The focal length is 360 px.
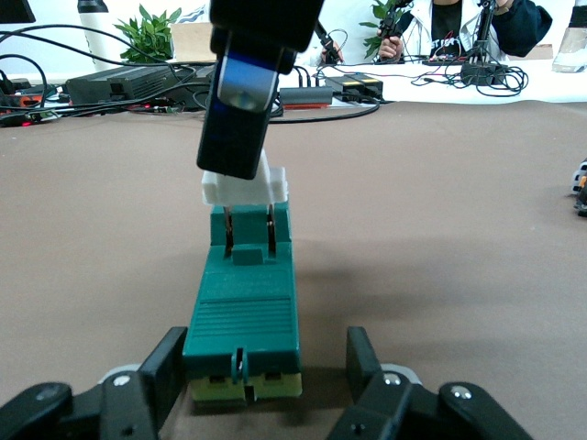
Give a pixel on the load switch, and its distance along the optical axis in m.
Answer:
(244, 317), 0.145 m

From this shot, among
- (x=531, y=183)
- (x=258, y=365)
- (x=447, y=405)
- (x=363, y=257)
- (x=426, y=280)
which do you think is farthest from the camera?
(x=531, y=183)

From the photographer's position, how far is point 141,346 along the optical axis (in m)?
0.17

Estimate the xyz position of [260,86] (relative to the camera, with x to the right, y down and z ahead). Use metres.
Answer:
(-0.014, -0.053, 0.138)

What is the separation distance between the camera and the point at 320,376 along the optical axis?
0.15 metres

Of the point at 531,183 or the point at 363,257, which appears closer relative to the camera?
the point at 363,257

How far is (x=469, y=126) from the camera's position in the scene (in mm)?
477

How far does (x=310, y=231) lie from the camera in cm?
25.7

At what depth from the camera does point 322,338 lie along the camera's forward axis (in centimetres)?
17.1

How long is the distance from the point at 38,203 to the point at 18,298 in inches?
5.62

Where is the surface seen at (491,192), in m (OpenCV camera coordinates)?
(0.167, -0.026, 0.302)

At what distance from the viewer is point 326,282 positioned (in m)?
0.21

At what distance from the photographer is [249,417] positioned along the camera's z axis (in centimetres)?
13.8

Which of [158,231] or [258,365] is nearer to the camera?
[258,365]

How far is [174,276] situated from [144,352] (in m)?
0.06

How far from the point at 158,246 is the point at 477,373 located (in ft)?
0.67

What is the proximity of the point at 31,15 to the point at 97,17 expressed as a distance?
0.687 ft

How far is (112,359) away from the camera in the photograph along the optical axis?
16.4cm
